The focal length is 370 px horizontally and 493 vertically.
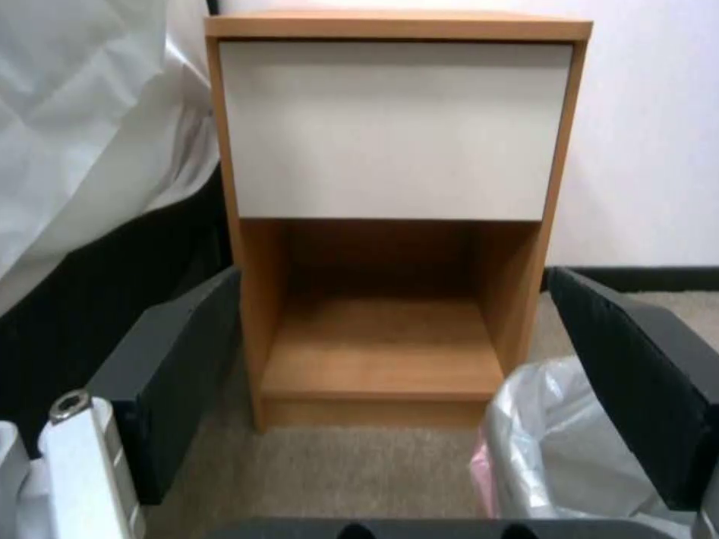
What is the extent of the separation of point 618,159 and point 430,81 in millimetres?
573

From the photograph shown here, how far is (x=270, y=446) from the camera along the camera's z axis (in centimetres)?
55.5

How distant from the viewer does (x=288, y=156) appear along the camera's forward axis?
41.2 cm

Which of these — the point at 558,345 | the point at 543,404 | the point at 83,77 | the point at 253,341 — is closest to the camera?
the point at 83,77

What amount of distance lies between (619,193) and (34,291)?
3.031 ft

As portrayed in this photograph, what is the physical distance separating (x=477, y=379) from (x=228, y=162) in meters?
0.418

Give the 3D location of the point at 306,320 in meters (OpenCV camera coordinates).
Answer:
(-0.094, 0.068, 0.656)

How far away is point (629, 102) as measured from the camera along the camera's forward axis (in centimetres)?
69.9

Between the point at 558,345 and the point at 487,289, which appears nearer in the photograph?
the point at 487,289

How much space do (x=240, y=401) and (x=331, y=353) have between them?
0.529 feet

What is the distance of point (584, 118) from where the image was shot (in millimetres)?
712

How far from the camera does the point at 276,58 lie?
1.229ft

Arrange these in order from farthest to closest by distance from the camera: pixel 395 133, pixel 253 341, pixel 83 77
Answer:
1. pixel 253 341
2. pixel 395 133
3. pixel 83 77

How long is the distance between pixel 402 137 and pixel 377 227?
1.184ft

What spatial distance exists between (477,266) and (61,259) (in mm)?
609

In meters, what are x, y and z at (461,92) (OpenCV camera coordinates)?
(0.106, -0.138, 0.385)

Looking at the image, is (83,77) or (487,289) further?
(487,289)

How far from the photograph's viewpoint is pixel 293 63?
0.376 meters

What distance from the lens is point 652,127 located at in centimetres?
71.5

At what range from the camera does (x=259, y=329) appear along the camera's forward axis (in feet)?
1.780

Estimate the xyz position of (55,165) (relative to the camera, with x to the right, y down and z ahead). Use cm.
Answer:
(-17.0, -4.4, 20.5)

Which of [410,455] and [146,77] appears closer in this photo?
[146,77]

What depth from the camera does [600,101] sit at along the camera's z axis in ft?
2.295
